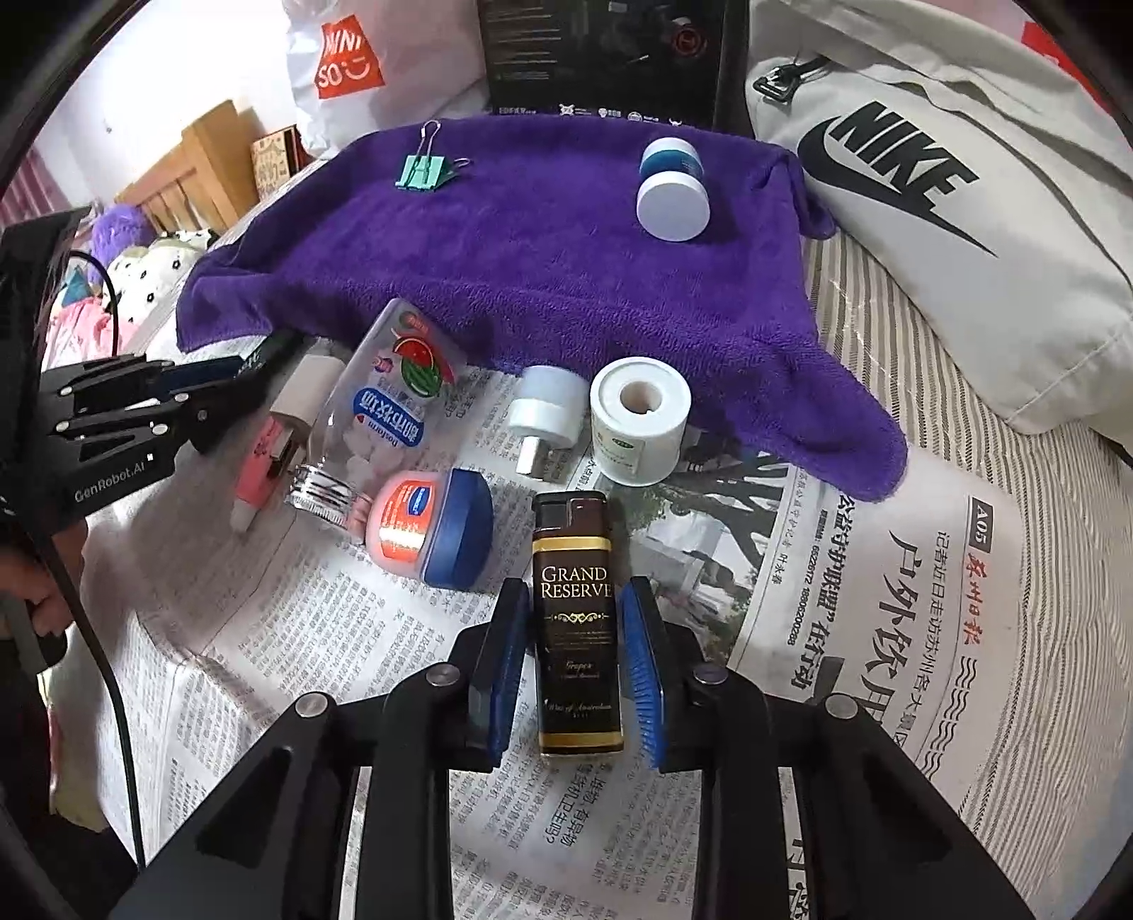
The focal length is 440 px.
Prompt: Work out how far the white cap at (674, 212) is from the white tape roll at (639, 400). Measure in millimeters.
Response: 120 mm

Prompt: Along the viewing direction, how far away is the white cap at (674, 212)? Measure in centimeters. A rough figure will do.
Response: 18 cm

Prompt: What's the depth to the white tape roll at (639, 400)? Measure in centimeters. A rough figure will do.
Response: 13 cm

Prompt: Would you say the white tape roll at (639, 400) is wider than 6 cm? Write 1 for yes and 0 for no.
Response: 0

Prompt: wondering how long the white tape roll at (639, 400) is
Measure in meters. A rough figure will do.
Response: 0.04 m

